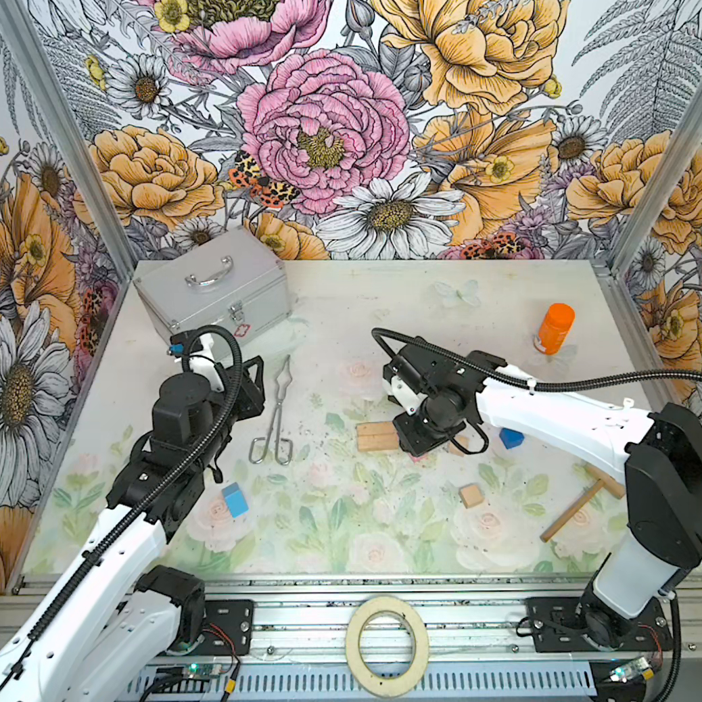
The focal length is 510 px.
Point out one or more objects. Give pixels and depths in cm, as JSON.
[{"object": "orange plastic bottle", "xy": [560, 318], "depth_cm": 101.5}, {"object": "metal tongs", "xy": [283, 445], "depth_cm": 93.2}, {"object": "aluminium frame rail", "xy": [247, 620], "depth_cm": 75.2}, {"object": "masking tape roll", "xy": [395, 603], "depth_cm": 74.8}, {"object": "thin wood stick", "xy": [569, 512], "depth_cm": 85.9}]
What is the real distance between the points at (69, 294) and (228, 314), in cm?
32.3
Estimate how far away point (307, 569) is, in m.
0.81
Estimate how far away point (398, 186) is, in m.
1.11
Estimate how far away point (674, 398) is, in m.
1.07
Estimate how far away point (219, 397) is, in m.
0.68
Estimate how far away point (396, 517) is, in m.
0.86
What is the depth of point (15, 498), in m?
0.85
